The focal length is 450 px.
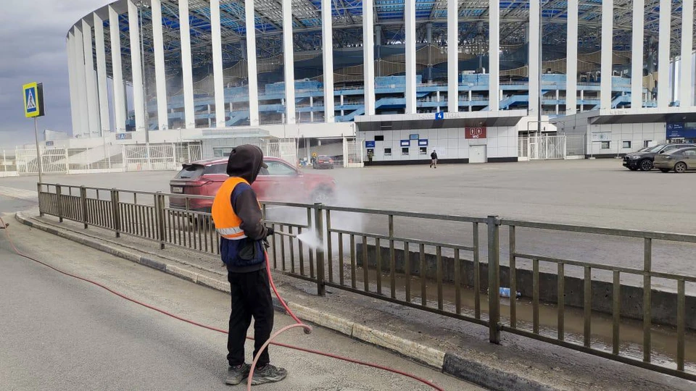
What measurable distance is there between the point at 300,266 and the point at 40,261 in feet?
17.4

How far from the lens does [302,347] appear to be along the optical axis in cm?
414

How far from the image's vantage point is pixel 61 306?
5391 mm

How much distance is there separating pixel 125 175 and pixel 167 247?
30.9 metres

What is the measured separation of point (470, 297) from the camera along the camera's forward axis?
570 centimetres

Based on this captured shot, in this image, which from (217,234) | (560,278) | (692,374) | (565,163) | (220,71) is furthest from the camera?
(220,71)

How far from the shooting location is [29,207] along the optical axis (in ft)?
53.3

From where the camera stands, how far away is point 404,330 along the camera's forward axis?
4211 mm

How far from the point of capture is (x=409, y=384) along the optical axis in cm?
342

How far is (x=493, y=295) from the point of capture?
12.6 ft

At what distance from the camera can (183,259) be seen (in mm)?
7441

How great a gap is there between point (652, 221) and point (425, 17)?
68686 millimetres

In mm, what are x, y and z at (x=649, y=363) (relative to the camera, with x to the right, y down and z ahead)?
(2003, 1113, 3006)

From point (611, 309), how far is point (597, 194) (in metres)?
10.6

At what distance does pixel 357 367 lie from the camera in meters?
3.73

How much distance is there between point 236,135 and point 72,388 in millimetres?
44104

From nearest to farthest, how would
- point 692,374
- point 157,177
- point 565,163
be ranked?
point 692,374 → point 157,177 → point 565,163

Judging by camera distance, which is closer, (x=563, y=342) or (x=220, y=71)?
(x=563, y=342)

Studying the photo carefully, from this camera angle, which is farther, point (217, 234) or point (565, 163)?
point (565, 163)

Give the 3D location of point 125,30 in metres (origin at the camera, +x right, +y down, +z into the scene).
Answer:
(-36.53, -27.23, 74.50)

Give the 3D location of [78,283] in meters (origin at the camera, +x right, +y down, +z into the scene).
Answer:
(-3.82, 1.25, 6.43)

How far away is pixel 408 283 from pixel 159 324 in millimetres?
2664

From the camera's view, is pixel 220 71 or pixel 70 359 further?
pixel 220 71
